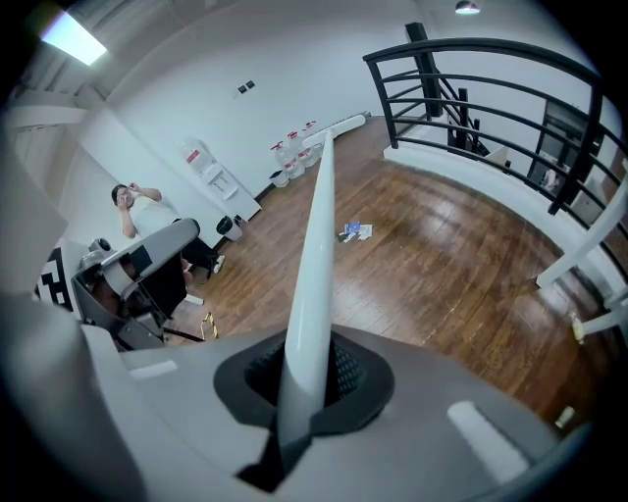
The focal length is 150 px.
Give me the depth of the trash seen at (355, 228).
Answer:
1075 mm
What is the depth value of the surface at (289, 260)?
Answer:
1235 mm
Estimate the distance from the camera to the surface at (188, 309).
Answer:
1707 mm
